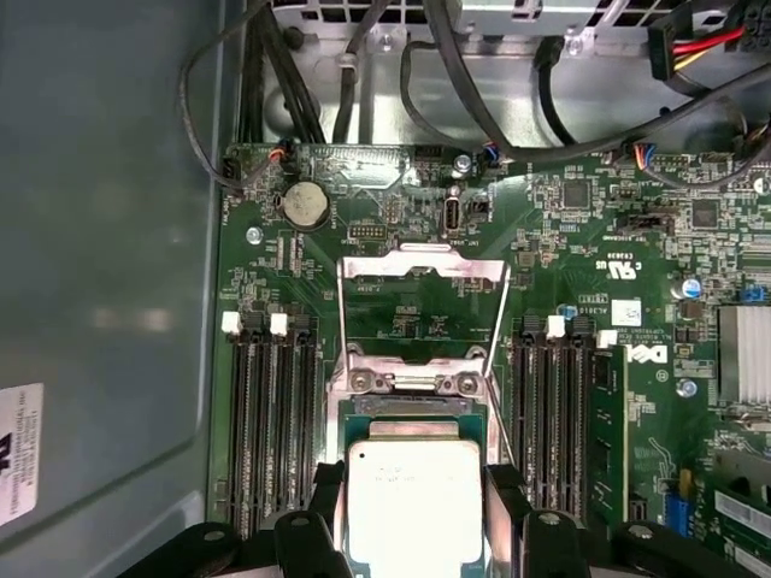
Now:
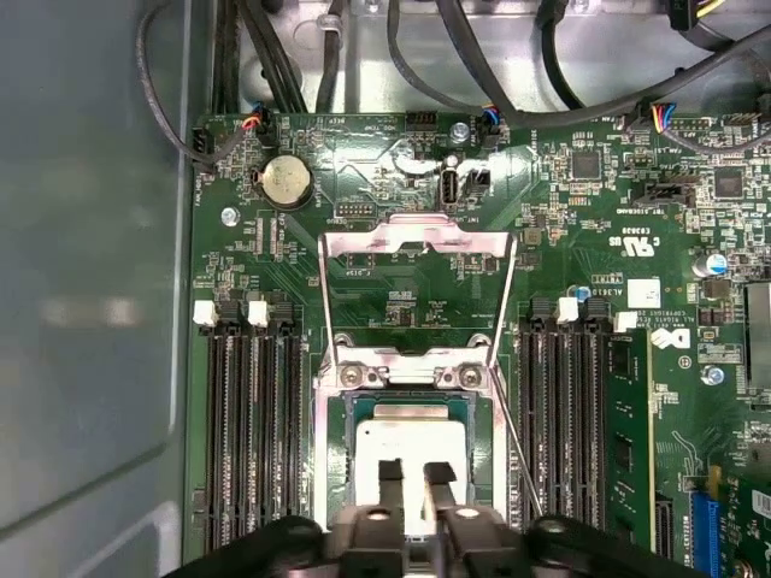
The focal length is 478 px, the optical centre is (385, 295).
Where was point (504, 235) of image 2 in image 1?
[500, 263]
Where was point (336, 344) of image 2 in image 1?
[348, 353]
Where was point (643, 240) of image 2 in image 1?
[627, 264]
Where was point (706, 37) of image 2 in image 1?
[685, 85]
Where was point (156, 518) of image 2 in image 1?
[183, 506]
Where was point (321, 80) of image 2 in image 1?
[337, 111]
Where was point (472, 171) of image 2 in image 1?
[473, 200]
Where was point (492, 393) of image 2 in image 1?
[486, 399]
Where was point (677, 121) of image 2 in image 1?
[659, 157]
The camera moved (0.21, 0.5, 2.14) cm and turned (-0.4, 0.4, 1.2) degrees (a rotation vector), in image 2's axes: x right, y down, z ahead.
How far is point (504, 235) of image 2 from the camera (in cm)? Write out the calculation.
Same point in image 1: (500, 263)
Lens distortion: small
With the camera's turn undone = (500, 263) rotated by (0.4, -0.4, -1.2) degrees = (496, 257)
Disparity in y = 257 - 235 = 22 px
Pixels from centre = 257 - 295 = -38 px
Depth = (focal length * move down - pixels from centre * move ahead) / disparity = (478 * 0.5 - (-38) * 2.14) / 22 = (239 - (-81.32)) / 22 = 320.32 / 22 = 14.6 cm
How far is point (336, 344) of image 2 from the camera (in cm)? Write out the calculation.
Same point in image 1: (348, 353)
Lens distortion: small
With the camera's turn undone = (348, 353) rotated by (0.4, -0.4, -1.2) degrees = (346, 350)
Disparity in x = 346 - 336 = 10 px
Pixels from centre = 346 - 385 = -39 px
Depth = (focal length * move right - pixels from centre * move ahead) / disparity = (478 * 0.21 - (-39) * 2.14) / 10 = (100.38 - (-83.46)) / 10 = 183.84 / 10 = 18.4 cm
